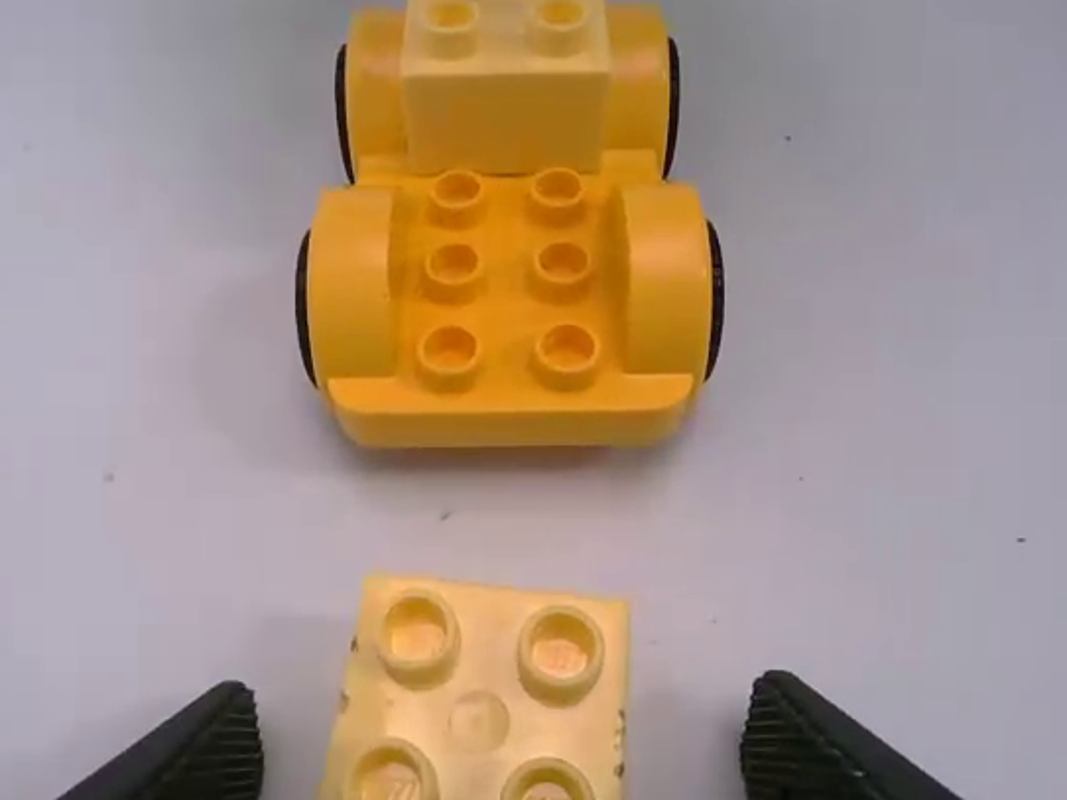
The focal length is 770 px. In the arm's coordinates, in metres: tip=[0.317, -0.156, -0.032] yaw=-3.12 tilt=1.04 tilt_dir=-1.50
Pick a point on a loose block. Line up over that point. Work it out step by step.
Loose block: pixel (481, 720)
Spot straight below the gripper: (505, 722)
Error right in the image ≈ -0.001 m
Error up in the image ≈ -0.003 m
Image right, in the arm's axes = (cos(yaw), sin(yaw)) = (cos(-3.12), sin(-3.12)) = (-1.000, -0.022)
Image up, in the arm's axes = (-sin(yaw), cos(yaw)) = (0.022, -1.000)
Move = error right * image right + error up * image up = -0.001 * (-1.000, -0.022) + (-0.003) * (0.022, -1.000) = (0.001, 0.003) m
Goal = tip + move = (0.317, -0.156) + (0.001, 0.003) = (0.318, -0.153) m
Distance to move = sqrt(0.001^2 + 0.003^2) = 0.003 m
Lined up before the move (within 0.02 m)? 0.003 < 0.02, so yes
